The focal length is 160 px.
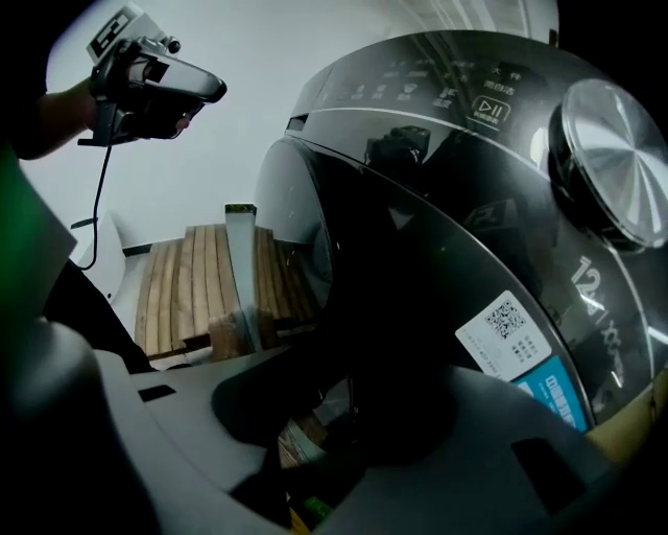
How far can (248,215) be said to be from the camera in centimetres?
129.4

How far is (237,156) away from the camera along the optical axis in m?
0.938

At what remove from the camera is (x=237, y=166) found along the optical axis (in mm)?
990

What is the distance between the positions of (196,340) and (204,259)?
0.559 m

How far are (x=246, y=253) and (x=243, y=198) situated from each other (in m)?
0.547

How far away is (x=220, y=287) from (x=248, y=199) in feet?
2.758

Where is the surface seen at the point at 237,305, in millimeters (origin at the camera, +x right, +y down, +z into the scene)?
(-537, 200, 776)

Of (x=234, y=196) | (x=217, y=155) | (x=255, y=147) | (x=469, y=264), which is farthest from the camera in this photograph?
(x=234, y=196)

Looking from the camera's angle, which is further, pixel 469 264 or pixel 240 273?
pixel 240 273

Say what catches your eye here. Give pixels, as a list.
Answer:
- dark door (401, 260)
- QR sticker (511, 334)

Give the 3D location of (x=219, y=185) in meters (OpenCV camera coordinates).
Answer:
(-0.912, -0.665, 0.996)

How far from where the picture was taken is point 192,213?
989 millimetres

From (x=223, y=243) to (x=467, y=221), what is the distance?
1341mm

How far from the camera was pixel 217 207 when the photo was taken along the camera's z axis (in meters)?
1.098

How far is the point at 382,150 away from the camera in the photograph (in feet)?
0.302

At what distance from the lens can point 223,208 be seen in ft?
3.732

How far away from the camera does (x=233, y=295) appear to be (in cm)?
80.7

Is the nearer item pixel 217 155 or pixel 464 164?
pixel 464 164
